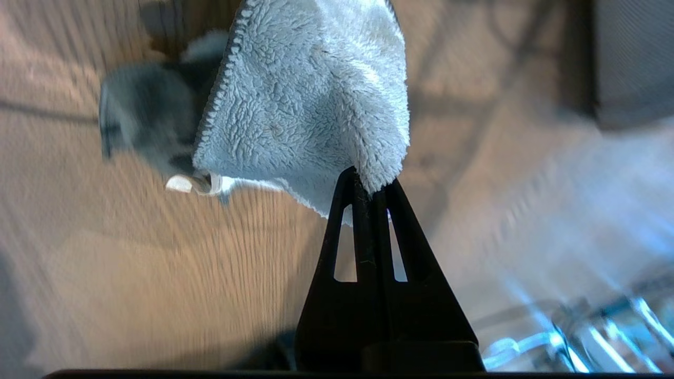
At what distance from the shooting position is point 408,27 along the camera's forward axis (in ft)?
0.753

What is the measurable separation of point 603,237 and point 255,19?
2.524 ft

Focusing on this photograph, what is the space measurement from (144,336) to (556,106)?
485mm

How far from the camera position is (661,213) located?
67.7 centimetres

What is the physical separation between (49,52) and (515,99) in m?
0.339

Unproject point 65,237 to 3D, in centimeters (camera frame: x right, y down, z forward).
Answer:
(-19.5, 3.1, 24.4)

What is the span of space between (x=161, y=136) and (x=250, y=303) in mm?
246

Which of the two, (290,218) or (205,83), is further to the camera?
(290,218)

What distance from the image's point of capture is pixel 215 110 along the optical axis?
0.491 feet

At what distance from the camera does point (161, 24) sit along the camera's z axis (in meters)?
0.179

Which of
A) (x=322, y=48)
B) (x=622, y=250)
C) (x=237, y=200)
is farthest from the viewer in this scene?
(x=622, y=250)

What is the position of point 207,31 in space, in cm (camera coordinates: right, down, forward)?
(-7.2, -9.1, 19.0)

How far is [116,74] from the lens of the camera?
185 mm

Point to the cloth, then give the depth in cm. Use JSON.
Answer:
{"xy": [311, 95], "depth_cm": 14.0}

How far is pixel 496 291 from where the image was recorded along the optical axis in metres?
0.639

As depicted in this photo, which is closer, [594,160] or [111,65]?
[111,65]

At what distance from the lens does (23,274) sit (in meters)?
0.251

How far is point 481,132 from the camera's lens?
32.4 cm
